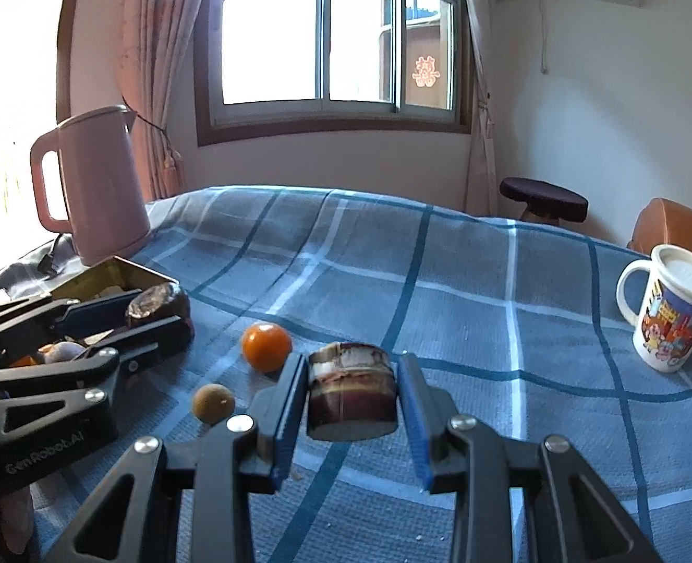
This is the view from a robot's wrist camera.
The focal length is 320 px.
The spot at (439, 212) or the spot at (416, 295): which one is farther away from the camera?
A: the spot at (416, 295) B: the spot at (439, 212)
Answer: B
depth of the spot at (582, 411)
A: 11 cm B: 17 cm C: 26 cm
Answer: B
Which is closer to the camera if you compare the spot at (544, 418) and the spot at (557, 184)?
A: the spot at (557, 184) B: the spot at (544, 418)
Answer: B
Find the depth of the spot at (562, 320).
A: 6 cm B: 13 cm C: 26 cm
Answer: C
